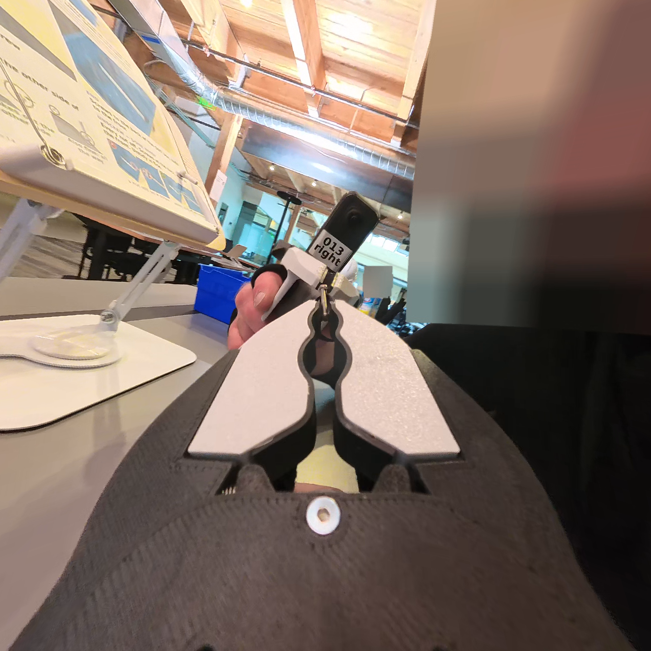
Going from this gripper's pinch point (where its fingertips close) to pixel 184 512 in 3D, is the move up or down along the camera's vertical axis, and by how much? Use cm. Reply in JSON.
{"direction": "down", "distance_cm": 4.4}

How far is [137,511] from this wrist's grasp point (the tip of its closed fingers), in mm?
107

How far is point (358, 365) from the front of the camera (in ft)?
0.287

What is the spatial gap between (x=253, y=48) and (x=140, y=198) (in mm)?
4997

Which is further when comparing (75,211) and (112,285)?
(112,285)

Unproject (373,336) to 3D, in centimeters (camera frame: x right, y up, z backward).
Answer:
(1.8, -0.4, -10.1)

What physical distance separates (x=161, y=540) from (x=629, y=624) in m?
0.336

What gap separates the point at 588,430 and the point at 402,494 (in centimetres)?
29.7

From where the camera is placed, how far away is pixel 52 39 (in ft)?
0.750

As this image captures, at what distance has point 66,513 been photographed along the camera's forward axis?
14.9cm

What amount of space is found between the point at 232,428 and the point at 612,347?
1.086ft

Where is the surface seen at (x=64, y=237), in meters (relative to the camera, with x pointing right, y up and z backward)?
(-4.173, 1.409, -4.374)

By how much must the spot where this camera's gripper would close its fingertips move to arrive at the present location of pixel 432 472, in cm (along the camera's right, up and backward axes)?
(2.3, -4.2, 8.3)

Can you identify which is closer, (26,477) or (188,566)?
(188,566)

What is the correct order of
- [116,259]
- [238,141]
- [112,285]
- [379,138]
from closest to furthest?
[112,285], [116,259], [379,138], [238,141]

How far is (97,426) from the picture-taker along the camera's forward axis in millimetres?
212

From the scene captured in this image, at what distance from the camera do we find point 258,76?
12.960 feet

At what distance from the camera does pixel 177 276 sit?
314.1cm

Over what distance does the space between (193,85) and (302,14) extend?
1.798 m

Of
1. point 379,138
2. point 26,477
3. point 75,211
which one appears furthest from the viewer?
point 379,138

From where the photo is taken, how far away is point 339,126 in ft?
12.192

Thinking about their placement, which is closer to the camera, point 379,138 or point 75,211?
point 75,211

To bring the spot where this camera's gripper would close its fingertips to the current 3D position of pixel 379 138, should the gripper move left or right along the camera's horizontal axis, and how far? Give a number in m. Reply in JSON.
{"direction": "right", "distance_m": 0.789}

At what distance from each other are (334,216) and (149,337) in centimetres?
30.7

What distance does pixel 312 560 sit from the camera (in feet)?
0.143

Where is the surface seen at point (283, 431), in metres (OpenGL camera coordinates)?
(-0.010, -0.026, -0.068)

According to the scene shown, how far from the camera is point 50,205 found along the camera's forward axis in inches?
7.26
